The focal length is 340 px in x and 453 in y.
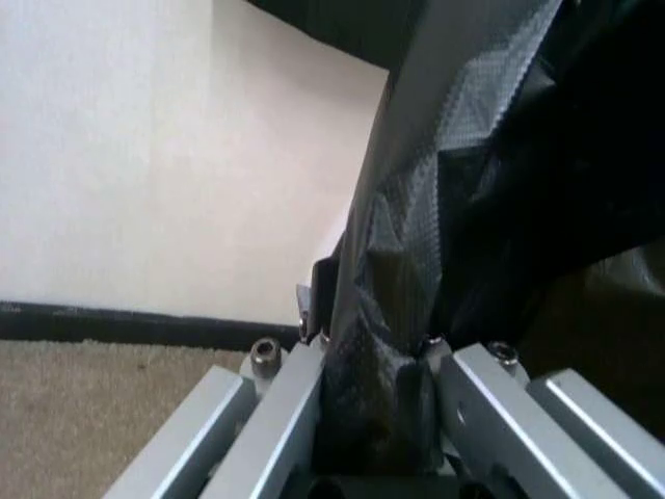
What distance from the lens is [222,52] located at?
32.9 cm

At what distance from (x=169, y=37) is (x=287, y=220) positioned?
21.0 cm

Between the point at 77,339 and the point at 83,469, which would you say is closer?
the point at 83,469

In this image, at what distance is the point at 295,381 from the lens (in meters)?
0.081

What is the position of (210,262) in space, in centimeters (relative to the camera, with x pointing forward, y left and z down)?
(46.7, 16.7, 1.1)

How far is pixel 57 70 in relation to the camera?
1.001 feet

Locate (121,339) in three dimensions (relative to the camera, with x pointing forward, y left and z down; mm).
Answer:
(493, 309, 96)

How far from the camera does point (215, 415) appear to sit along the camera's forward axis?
0.072 m

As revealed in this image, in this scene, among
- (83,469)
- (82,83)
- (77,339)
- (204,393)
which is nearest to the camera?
(204,393)

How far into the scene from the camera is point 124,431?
0.439m

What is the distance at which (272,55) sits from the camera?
34.3 centimetres

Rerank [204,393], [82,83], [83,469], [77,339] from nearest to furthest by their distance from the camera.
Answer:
1. [204,393]
2. [82,83]
3. [83,469]
4. [77,339]

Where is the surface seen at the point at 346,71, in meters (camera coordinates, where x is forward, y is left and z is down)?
(0.371, -0.018, -0.150)

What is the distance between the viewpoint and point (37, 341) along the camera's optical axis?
45.7 centimetres

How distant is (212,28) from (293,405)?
12.63 inches

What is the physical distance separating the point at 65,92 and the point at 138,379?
302 mm

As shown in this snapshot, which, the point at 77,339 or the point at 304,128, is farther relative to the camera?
the point at 77,339

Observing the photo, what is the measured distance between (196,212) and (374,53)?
0.831 feet

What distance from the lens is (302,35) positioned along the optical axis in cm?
34.4

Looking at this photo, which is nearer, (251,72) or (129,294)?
(251,72)

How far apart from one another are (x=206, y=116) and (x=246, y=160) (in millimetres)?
58

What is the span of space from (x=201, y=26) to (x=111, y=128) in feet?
0.408

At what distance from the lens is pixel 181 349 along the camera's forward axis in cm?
52.9
